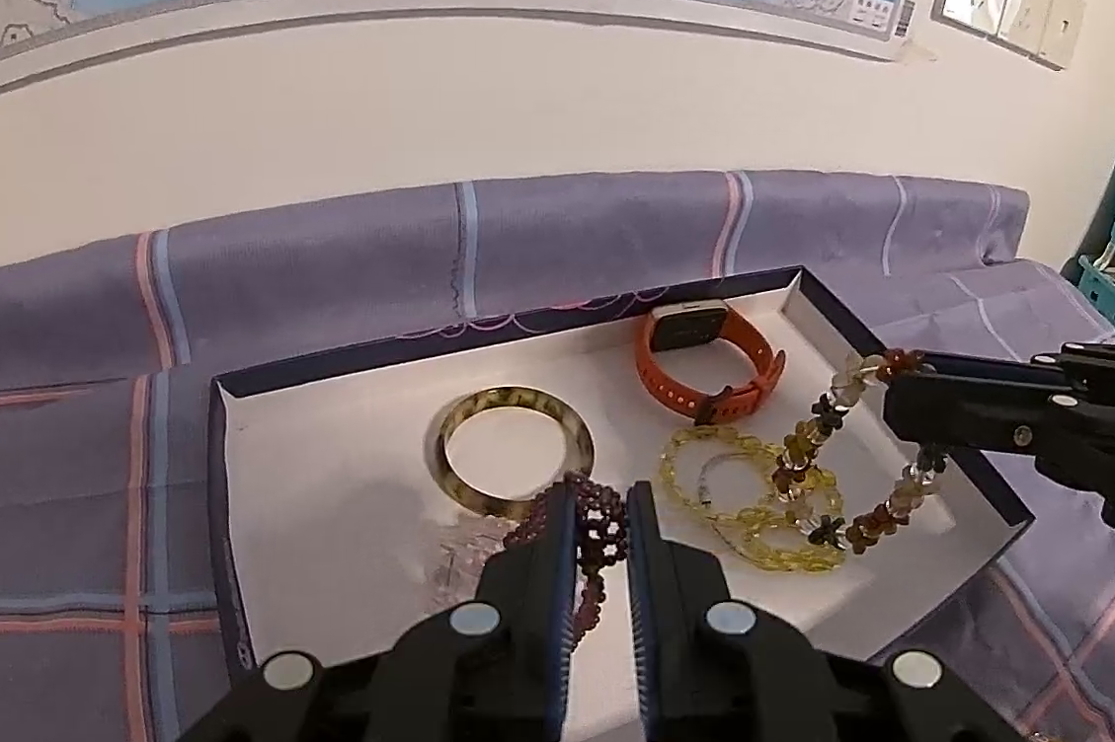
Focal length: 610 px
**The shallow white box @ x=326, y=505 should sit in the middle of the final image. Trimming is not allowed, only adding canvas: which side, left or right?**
left

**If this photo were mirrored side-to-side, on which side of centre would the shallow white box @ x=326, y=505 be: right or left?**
right

